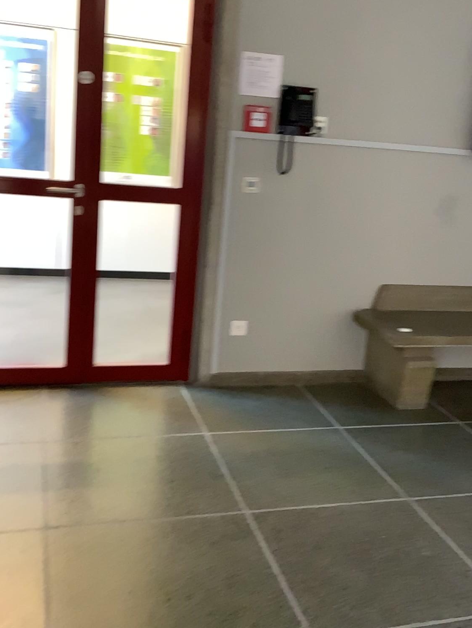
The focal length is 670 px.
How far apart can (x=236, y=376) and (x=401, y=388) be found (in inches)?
36.4

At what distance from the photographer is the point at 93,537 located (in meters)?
2.37

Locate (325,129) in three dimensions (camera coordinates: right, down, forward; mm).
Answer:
(492, -1018, 3664)

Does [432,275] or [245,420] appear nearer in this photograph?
[245,420]

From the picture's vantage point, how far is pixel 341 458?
3.09m

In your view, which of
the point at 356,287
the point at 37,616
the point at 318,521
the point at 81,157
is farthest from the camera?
the point at 356,287

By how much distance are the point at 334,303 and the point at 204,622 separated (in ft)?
7.47

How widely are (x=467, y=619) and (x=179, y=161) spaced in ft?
8.08

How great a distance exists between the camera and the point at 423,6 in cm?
361

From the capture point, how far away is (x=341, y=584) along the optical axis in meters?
2.23

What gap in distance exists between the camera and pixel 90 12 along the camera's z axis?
322cm

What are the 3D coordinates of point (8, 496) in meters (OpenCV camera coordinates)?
(-0.84, 0.68, 2.56)

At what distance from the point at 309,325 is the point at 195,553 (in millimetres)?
1879

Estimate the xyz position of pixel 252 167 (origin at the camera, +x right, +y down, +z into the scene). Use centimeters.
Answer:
(9, -79, 361)

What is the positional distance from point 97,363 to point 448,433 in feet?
6.22

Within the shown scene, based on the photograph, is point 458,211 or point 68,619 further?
point 458,211

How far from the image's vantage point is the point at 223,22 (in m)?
3.39

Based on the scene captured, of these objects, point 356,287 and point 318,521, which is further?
point 356,287

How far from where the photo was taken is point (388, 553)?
7.90 feet

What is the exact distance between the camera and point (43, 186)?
342 cm

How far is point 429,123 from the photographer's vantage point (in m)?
3.81

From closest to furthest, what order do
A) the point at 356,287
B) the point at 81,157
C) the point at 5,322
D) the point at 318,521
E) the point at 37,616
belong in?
1. the point at 37,616
2. the point at 318,521
3. the point at 81,157
4. the point at 5,322
5. the point at 356,287

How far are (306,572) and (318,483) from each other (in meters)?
0.61
